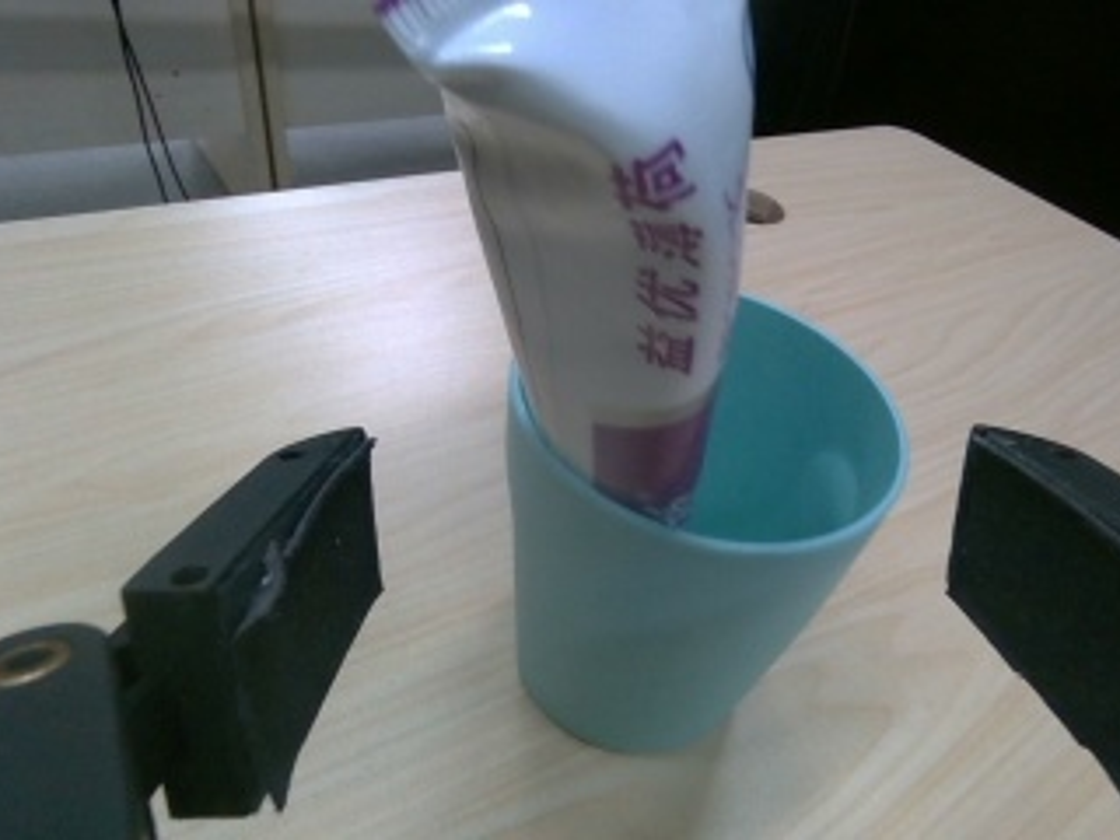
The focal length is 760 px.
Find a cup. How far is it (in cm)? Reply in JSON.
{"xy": [698, 568], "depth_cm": 13.7}
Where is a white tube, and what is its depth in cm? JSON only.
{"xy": [607, 225], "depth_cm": 8.0}
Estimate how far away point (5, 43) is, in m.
1.04
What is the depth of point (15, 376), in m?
0.27
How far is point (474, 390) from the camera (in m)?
0.31
